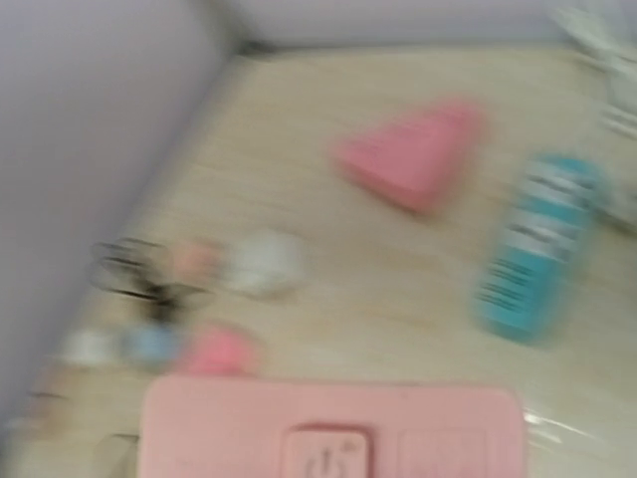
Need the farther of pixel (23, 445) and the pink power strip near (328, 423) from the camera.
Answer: pixel (23, 445)
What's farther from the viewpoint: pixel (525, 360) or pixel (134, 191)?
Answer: pixel (134, 191)
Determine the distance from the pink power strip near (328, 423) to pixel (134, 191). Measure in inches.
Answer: 26.9 in
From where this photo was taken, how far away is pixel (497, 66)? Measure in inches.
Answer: 20.9 in
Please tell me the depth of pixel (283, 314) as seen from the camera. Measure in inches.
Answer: 18.7 in
